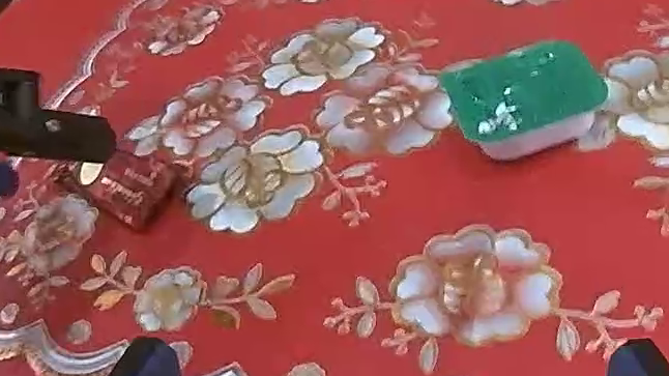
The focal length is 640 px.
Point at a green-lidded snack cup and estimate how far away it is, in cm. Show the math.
Location: (523, 95)
Endpoints: (455, 121), (605, 79)
Apparent size = √((605 - 455)² + (121 - 79)²) = 156 px
Real size ≈ 5.5 cm
Depth = focal length · real size / apparent size = 640 · 5.5 / 156 = 22.6 cm
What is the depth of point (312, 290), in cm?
20.9
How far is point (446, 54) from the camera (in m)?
0.274
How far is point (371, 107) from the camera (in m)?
0.264
